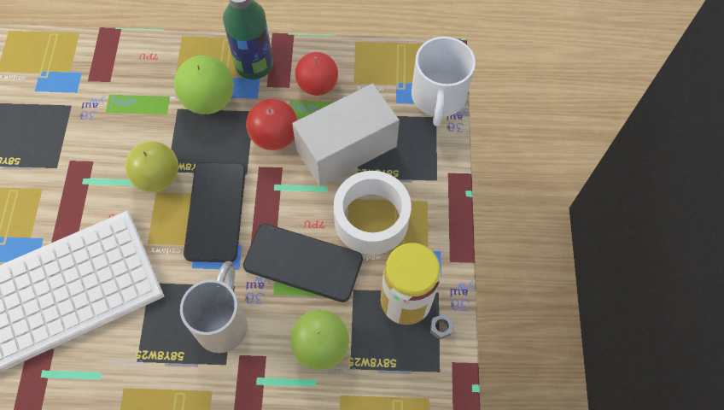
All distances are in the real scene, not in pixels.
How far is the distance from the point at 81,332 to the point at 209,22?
1.17 m

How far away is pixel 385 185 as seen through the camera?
95.2cm

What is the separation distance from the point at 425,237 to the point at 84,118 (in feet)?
1.68

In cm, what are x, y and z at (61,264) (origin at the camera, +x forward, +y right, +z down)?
(92.2, -38.2, 7.6)

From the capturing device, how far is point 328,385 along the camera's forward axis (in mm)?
879

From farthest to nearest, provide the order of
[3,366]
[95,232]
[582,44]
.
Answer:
[582,44], [95,232], [3,366]

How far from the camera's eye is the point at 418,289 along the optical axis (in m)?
0.80

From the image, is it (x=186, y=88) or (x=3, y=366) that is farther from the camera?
(x=186, y=88)

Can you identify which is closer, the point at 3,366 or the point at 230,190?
the point at 3,366

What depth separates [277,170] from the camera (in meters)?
1.00

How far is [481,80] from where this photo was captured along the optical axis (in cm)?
180.7

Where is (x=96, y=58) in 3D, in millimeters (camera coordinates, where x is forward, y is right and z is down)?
(1075, -394, -218)

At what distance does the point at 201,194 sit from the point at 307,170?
0.482 ft

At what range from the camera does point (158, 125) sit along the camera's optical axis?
40.49 inches

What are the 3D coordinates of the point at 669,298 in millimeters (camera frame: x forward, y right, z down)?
(1105, 470, 143)

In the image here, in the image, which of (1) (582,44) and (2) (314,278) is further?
(1) (582,44)

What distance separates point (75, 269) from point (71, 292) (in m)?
0.03

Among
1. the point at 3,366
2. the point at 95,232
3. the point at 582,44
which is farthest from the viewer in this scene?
the point at 582,44

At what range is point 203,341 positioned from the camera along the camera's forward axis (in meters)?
0.85

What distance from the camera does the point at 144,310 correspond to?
0.92 m

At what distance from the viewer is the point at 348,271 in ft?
3.06

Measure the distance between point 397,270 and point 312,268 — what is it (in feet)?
0.54

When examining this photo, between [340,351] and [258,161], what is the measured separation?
305 mm
